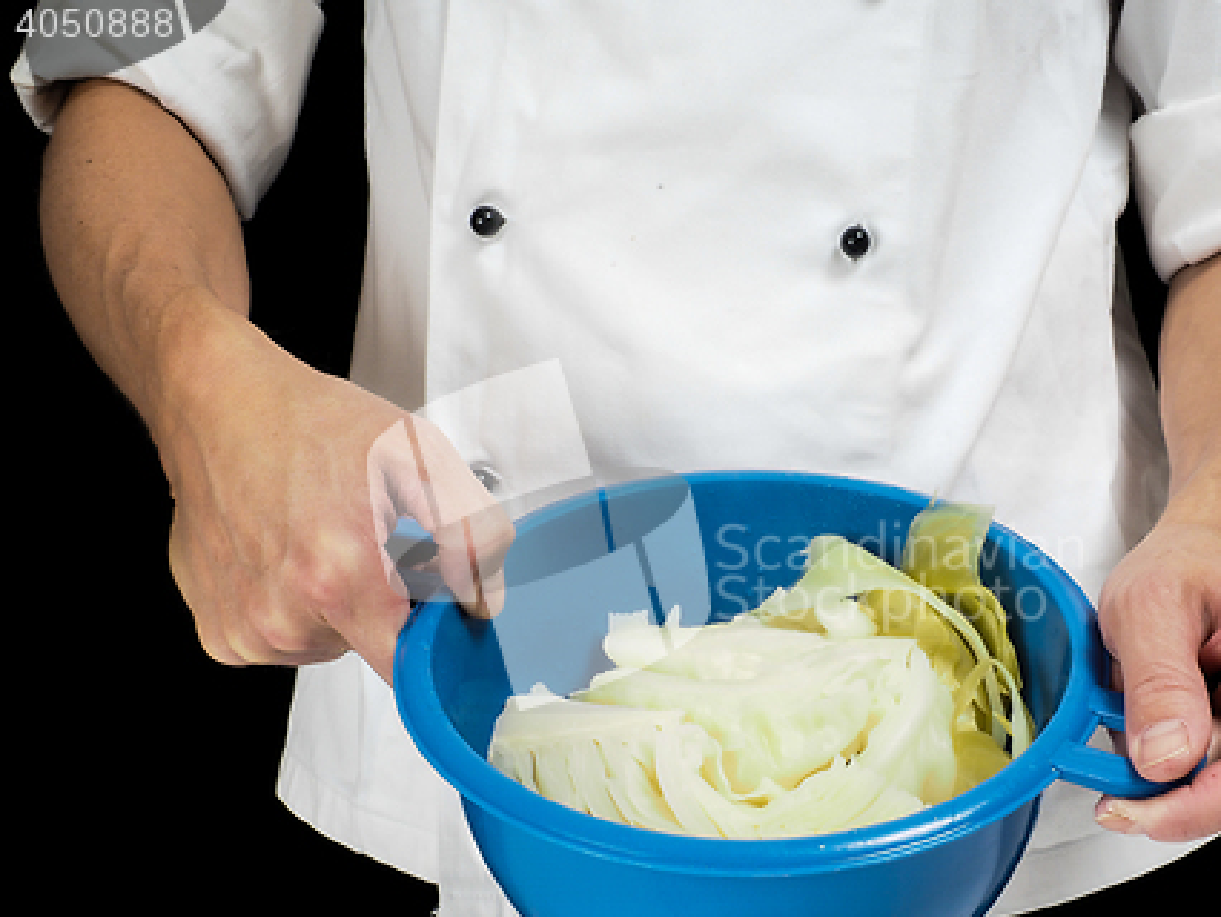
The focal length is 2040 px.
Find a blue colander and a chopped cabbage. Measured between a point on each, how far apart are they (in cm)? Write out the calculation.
Blue colander: pixel (740, 886), depth ~ 67.6 cm
Chopped cabbage: pixel (789, 700), depth ~ 80.1 cm
Offset across the image ~ 5.6 cm
Depth offset = 80.1 - 67.6 = 12.5 cm
Straight-line distance = sqrt(offset across the image**2 + depth offset**2) = sqrt(5.6**2 + 12.5**2) = 13.7 cm
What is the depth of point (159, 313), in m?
0.816
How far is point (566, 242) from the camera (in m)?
0.823
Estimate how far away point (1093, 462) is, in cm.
90.5
